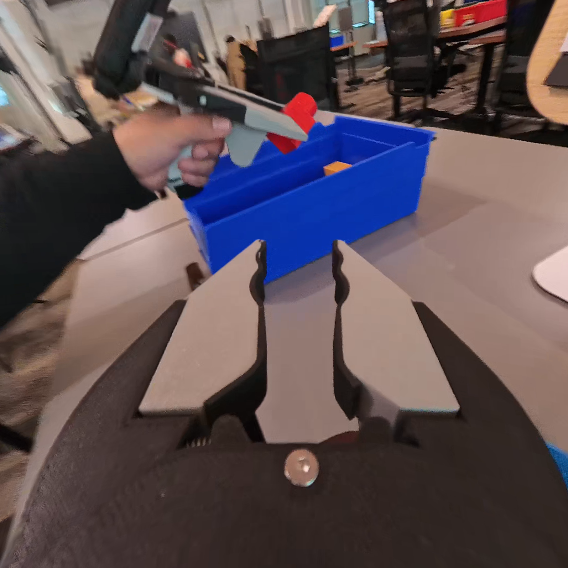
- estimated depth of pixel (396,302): 9 cm
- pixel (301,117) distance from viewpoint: 28 cm
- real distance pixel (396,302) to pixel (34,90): 684 cm
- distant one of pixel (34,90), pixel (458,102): pixel (34,90)
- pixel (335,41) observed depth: 351 cm
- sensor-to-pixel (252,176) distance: 46 cm
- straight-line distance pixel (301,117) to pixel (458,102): 401 cm
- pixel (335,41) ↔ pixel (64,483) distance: 475 cm
